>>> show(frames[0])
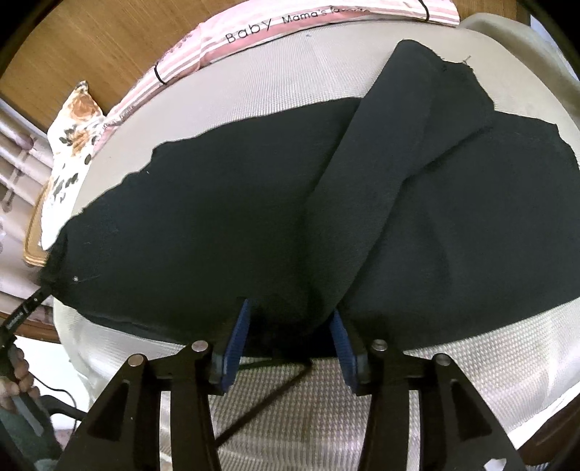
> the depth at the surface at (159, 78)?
0.341 m
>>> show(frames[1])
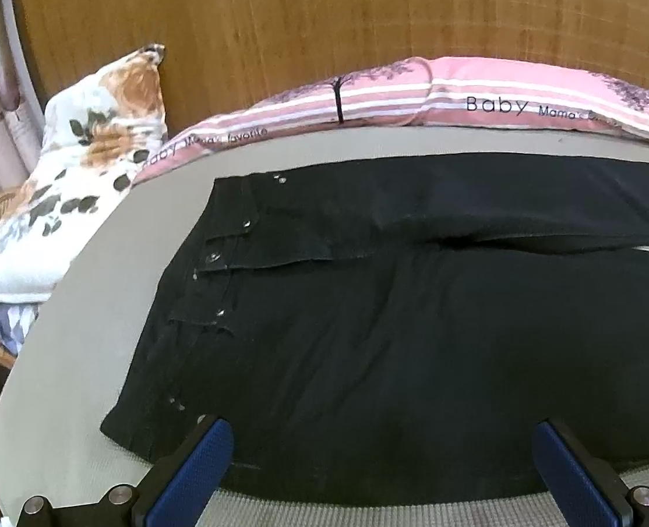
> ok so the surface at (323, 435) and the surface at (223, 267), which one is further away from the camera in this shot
The surface at (223, 267)
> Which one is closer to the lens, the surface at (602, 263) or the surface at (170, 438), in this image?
The surface at (170, 438)
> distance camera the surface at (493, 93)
0.451 m
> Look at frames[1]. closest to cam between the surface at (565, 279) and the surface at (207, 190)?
The surface at (565, 279)
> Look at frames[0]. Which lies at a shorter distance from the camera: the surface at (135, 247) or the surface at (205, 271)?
The surface at (205, 271)
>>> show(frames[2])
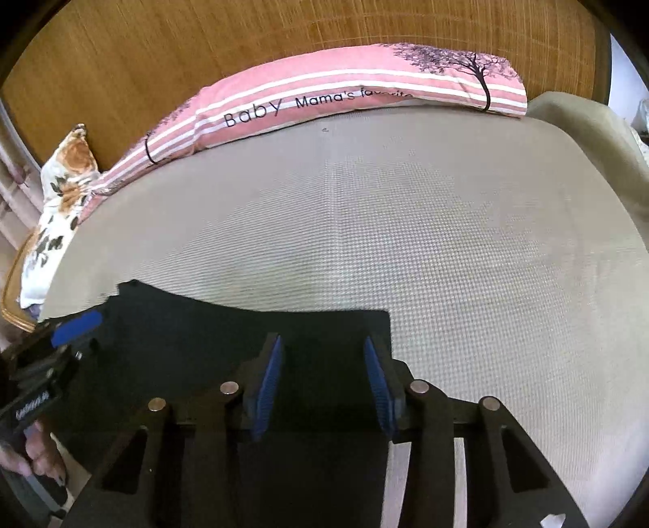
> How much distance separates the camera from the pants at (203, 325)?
0.172 m
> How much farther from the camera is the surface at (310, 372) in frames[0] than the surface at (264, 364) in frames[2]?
0.020 m
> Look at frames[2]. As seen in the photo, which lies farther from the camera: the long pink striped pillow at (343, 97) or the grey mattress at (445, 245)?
The long pink striped pillow
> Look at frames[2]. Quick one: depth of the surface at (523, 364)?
0.116 m
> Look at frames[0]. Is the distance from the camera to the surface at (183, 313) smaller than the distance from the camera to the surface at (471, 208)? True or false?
False
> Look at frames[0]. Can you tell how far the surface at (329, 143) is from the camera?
0.154 m
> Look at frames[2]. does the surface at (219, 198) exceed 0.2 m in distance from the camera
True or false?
True
